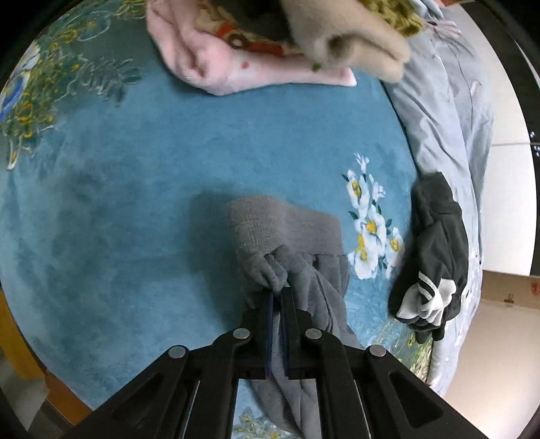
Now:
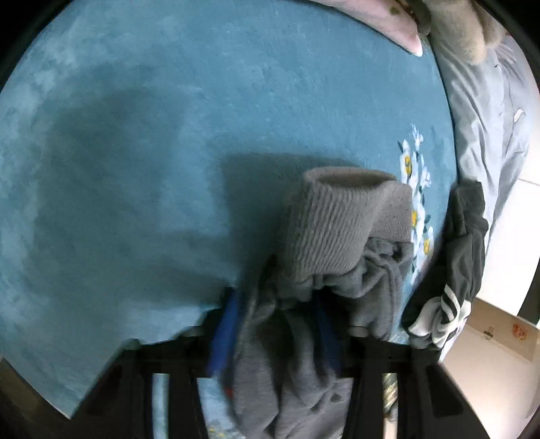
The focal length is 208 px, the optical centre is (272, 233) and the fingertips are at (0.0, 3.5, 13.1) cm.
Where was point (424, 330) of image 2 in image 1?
[410, 313]
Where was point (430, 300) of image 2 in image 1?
[410, 288]
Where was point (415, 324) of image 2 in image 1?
[400, 310]
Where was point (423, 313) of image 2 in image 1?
[405, 300]
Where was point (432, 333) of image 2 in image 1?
[419, 314]
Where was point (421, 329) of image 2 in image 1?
[407, 313]
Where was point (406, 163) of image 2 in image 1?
[354, 188]
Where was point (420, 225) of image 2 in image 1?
[381, 229]
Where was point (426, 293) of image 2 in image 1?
[405, 282]
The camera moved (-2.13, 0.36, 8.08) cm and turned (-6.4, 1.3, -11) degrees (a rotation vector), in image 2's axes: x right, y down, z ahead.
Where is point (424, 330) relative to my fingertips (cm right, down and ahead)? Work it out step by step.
Same point in image 1: (410, 313)
Lens distortion: too large to triangulate
Depth ≈ 21.9 cm
Right of the camera ≈ 22.2 cm
Down from the camera ≈ 14.2 cm
From the fingertips = (right, down, depth) - fingertips = (22.2, 14.2, 21.9) - (0.0, 3.5, 13.1) = (22.2, 10.7, 8.8) cm
Would closing now pinch that exact spot? no
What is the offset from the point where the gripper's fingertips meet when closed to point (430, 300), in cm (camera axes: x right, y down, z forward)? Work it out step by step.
Same point in image 1: (410, 288)
Lens distortion: too large to triangulate
Depth ≈ 22.9 cm
Right of the camera ≈ 23.3 cm
Down from the camera ≈ 9.8 cm
From the fingertips = (right, down, depth) - fingertips = (23.3, 9.8, 22.9) - (0.0, 3.5, 13.1) = (23.3, 6.3, 9.8) cm
Would closing now pinch that exact spot? no
